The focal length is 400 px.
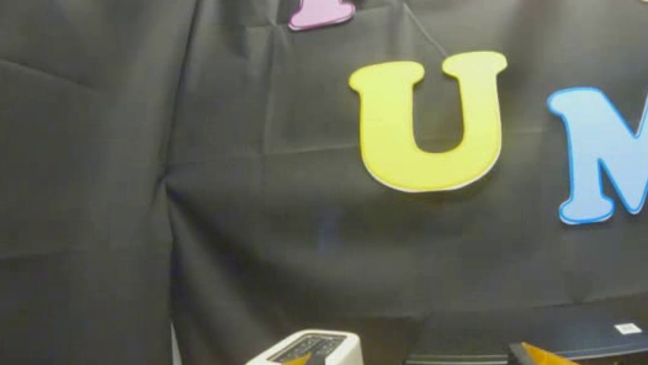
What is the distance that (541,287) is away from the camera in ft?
2.19

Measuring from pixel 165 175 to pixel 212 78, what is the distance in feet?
1.08

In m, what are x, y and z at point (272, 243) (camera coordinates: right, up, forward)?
(-0.120, -0.157, 0.891)

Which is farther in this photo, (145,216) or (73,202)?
(145,216)

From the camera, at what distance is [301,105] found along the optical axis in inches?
37.34

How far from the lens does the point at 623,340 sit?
36.1cm

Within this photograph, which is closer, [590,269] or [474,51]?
[590,269]

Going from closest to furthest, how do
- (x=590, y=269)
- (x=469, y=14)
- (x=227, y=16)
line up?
(x=590, y=269)
(x=469, y=14)
(x=227, y=16)

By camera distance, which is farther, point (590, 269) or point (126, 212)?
point (126, 212)

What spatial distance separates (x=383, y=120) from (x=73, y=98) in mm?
749

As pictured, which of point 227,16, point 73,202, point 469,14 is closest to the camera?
point 73,202

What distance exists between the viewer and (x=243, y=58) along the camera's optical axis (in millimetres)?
1051

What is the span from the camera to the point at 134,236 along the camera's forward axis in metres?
0.85

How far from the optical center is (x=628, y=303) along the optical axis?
1.909ft

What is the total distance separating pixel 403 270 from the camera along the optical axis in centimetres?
78.2

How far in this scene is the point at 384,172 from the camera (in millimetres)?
812

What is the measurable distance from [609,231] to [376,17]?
811mm

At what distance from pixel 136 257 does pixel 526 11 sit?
1147mm

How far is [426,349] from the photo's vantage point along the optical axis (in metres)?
0.48

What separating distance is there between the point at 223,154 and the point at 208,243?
0.25 meters

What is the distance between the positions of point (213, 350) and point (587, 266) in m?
0.92

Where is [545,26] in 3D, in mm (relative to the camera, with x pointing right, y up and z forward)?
(507, 429, 759)

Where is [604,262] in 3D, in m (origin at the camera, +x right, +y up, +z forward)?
(0.547, -0.186, 0.623)
